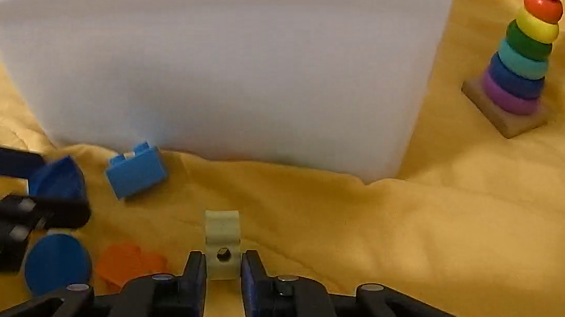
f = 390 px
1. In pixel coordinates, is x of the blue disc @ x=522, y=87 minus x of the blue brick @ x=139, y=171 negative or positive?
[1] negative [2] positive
2
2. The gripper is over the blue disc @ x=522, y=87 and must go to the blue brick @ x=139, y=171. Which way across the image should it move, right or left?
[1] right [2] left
2
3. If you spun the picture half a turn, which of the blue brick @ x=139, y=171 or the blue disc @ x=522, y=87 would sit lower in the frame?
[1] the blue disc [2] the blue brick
1
